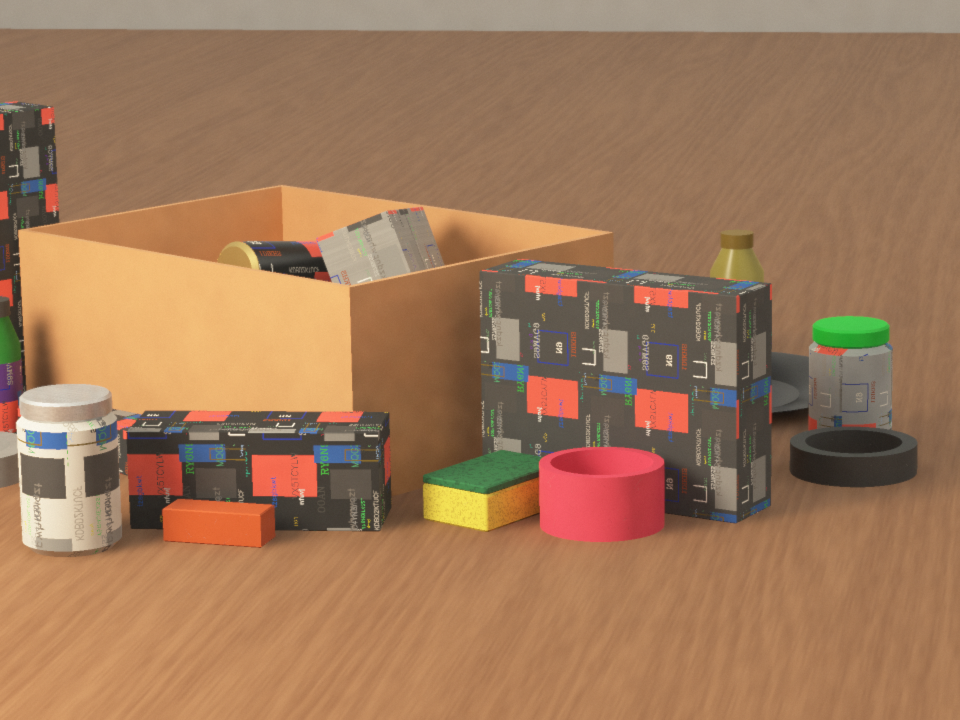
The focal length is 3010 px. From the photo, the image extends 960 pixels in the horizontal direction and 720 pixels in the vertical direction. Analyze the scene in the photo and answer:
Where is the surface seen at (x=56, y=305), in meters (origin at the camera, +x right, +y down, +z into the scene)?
(-0.352, -0.045, 2.501)

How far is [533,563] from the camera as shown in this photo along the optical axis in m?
2.128

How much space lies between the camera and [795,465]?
7.703ft

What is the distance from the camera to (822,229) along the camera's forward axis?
343.2cm

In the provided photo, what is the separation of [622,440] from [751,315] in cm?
14.1

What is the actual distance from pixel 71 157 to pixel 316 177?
15.89 inches

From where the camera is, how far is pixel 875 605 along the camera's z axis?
79.38 inches

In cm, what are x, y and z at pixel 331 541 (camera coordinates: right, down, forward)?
(-10.8, 13.2, 219.3)

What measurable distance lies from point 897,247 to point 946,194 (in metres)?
0.367

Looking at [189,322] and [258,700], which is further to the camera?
[189,322]

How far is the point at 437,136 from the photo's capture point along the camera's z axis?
4.215 metres

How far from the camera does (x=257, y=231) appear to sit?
271.0 centimetres

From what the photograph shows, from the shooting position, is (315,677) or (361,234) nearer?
(315,677)

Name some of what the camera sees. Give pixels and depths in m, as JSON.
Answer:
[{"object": "box", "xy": [264, 465], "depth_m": 2.213}]

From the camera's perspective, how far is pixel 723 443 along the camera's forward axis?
2.213 meters

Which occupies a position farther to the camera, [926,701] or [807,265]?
[807,265]

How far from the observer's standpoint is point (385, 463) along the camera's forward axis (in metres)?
2.243

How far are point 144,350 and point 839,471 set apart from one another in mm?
568
